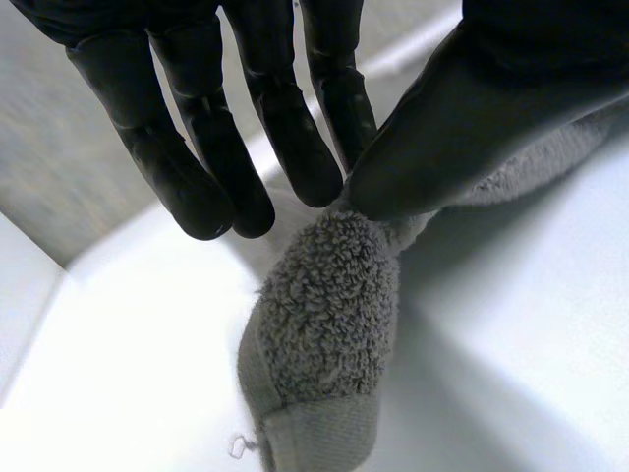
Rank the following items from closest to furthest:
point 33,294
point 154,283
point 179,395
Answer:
point 179,395 < point 154,283 < point 33,294

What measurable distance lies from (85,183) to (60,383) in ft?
1.24

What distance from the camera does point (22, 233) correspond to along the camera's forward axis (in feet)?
1.90

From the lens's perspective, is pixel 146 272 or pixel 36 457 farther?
pixel 146 272

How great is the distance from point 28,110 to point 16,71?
51mm

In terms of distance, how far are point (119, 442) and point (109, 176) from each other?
0.49m

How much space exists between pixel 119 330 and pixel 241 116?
0.43 m

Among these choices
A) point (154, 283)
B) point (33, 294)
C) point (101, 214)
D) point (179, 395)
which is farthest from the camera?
point (101, 214)

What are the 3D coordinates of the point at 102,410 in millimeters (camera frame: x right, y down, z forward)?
(-148, 119, 266)

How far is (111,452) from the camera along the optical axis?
0.23m

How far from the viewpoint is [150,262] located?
43.8cm

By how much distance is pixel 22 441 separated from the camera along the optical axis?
28.8 cm

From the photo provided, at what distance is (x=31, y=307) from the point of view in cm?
48.2

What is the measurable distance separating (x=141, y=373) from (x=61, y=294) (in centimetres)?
32.2

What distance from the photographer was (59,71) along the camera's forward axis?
544 mm

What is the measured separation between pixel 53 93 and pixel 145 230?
24.0cm

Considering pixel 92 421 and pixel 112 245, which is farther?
pixel 112 245

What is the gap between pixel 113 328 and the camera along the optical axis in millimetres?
356

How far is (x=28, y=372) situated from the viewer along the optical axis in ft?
1.23

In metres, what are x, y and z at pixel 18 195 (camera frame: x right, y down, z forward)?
(-0.448, -0.066, 0.576)

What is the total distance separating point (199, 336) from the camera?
27.7 cm

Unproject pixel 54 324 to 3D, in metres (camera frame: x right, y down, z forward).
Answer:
(-0.300, 0.099, 0.439)

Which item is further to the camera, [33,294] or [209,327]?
[33,294]
